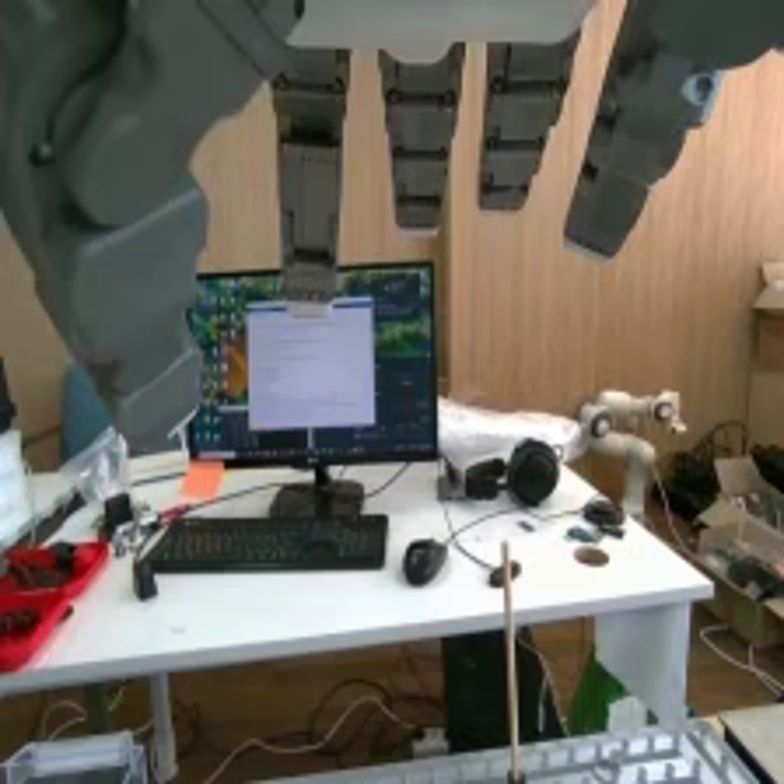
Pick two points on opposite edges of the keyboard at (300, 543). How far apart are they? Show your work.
Real size ≈ 43.1 cm
Edge pixels: (155, 547), (382, 542)
Size in pixels = √((382 − 155)² + (547 − 542)²) = 227 px
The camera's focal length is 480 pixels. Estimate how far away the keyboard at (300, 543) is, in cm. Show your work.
Depth = focal length × real size / size in pixels = 480 × 43.1 / 227 = 91.1 cm
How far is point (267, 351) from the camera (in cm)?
103.8
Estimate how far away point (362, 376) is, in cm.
103.3
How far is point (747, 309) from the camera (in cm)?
301.6
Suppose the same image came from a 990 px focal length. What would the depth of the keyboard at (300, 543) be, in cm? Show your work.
Depth = focal length × real size / size in pixels = 990 × 43.1 / 227 = 188.0 cm
